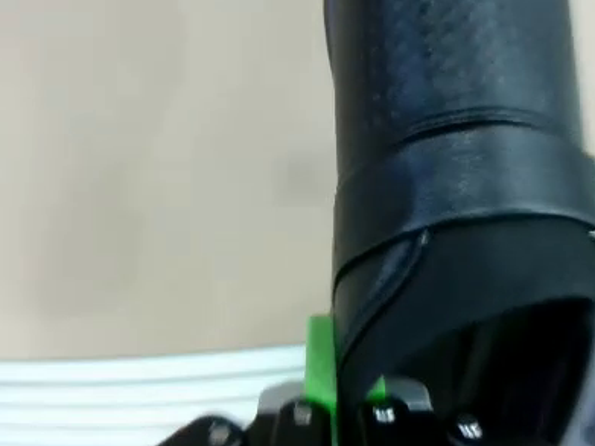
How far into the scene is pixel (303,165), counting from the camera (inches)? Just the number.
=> 14.2
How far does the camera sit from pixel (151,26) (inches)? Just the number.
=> 12.8
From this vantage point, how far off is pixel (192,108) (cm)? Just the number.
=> 34.3
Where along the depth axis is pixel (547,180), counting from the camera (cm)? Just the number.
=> 10.9
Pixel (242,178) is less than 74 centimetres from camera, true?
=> Yes.
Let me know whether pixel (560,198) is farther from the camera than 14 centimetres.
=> No.
